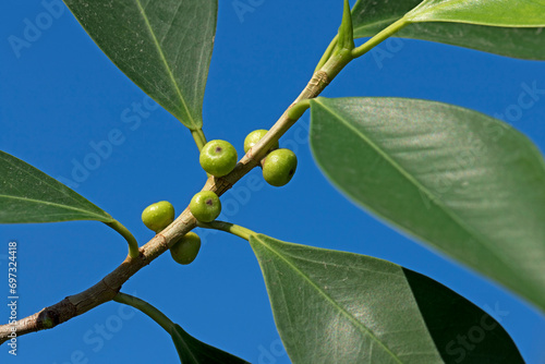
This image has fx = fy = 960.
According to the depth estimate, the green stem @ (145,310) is 9.6 in from the camera.
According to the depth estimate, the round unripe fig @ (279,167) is 9.1 in from the camera.
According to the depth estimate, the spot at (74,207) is 9.1 in from the camera.
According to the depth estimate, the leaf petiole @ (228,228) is 9.4 in from the camera.
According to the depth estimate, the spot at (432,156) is 7.6 in from the camera.
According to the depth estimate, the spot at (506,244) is 6.8 in from the camera.
